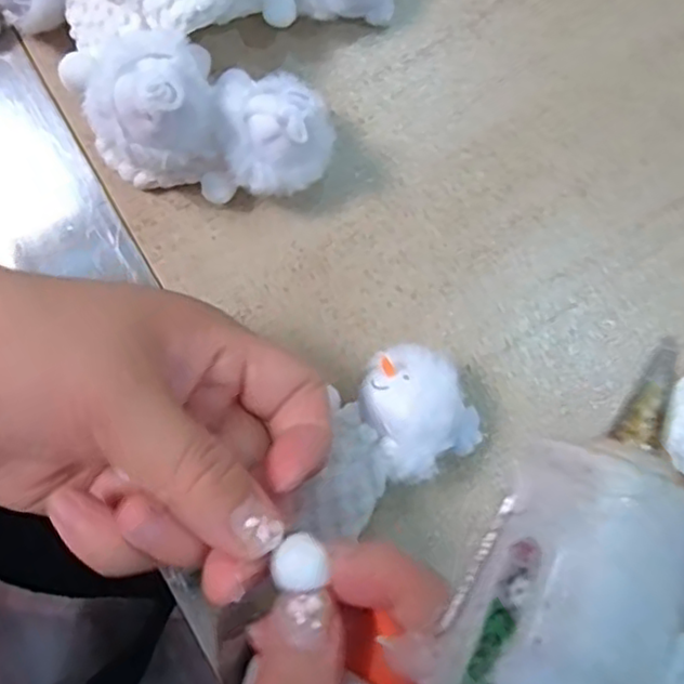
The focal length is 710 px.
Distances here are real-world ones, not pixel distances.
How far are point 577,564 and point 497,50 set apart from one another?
0.215 meters

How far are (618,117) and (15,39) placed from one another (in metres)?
0.240

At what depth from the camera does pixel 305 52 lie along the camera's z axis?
0.271 metres

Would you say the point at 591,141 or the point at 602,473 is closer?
the point at 602,473

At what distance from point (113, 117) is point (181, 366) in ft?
0.279

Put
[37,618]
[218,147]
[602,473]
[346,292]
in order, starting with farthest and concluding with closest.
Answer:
[37,618], [346,292], [218,147], [602,473]

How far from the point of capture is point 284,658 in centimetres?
17.0

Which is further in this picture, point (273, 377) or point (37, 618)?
point (37, 618)

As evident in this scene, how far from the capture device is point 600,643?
124 mm

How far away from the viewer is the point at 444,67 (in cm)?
27.6

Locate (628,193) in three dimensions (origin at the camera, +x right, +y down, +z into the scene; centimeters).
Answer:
(11.0, -5.9, 27.9)

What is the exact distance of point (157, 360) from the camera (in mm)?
187

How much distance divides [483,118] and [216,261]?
119 millimetres

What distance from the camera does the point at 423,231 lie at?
0.273 meters

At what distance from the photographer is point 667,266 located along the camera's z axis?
0.280m

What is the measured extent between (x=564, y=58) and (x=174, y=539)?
0.229 meters

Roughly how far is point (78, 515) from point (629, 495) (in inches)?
5.17

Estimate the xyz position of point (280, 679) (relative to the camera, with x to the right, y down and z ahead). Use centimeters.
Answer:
(-1.4, 7.3, 16.7)

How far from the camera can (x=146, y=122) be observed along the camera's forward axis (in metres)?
0.211

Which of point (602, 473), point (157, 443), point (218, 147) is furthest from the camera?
point (218, 147)

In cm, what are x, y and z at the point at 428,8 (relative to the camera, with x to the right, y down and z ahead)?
(3.5, -13.5, 27.6)

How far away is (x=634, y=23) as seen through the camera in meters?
0.281

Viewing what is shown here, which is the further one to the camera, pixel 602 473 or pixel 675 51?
pixel 675 51
